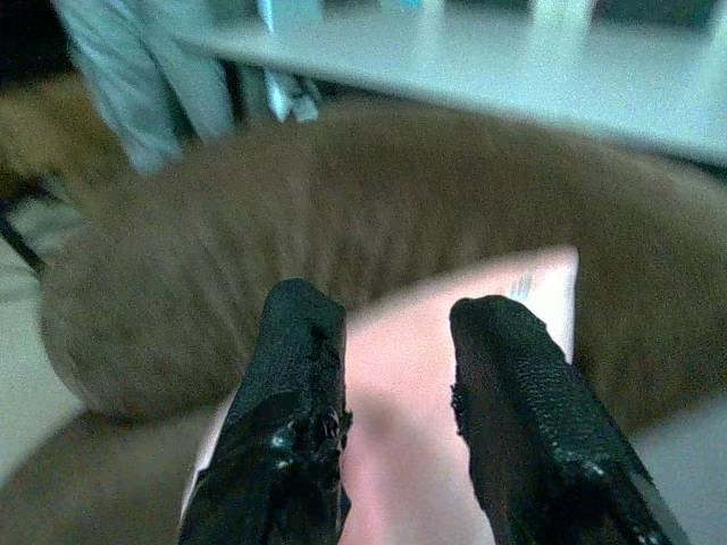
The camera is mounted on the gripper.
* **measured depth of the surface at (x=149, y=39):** 1.130 m.
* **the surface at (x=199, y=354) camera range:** 0.540 m.
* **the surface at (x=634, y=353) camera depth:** 0.337 m.
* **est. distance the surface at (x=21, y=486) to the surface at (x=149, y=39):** 1.041 m.
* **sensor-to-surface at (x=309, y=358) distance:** 0.069 m.
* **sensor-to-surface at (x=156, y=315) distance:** 0.504 m.
